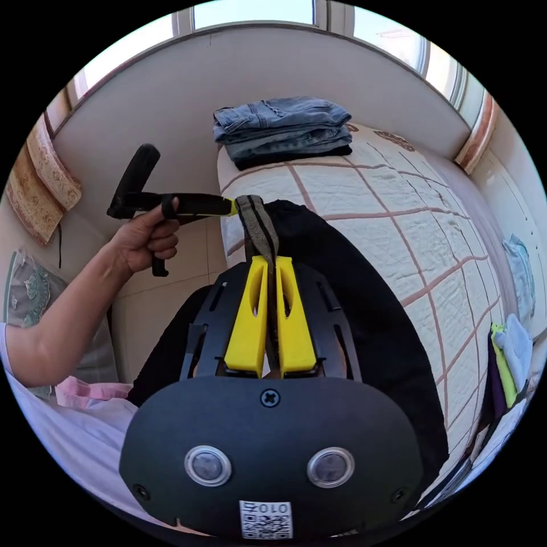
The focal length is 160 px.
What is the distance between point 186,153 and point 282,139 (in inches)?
25.10

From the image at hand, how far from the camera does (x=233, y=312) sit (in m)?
0.08

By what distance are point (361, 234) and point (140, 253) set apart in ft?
1.20

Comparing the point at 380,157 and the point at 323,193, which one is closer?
the point at 323,193

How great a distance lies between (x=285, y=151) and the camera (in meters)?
0.32

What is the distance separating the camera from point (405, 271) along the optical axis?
0.24 meters

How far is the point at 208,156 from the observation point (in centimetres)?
65.0

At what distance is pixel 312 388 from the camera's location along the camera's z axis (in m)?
0.05

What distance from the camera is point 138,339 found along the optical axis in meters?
0.74

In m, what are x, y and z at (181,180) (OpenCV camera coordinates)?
(-0.539, -0.571, 0.722)

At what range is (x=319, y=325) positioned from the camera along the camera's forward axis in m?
0.07

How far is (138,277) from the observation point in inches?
33.69

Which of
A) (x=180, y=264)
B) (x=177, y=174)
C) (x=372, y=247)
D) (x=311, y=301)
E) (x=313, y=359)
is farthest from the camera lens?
(x=180, y=264)

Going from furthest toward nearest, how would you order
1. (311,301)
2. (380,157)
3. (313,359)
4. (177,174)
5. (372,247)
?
(177,174), (380,157), (372,247), (311,301), (313,359)

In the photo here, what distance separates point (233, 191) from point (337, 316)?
0.35 meters

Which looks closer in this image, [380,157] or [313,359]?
[313,359]

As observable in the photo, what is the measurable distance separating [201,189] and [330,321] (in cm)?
105.2

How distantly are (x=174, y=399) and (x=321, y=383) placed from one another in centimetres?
5.5

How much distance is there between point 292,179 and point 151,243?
300mm

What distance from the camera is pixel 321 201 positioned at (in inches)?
11.33

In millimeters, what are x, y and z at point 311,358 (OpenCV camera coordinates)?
(16, 35, 63)

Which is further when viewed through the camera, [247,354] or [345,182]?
[345,182]

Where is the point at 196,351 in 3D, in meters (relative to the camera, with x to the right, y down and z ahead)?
(-0.037, 0.034, 0.065)
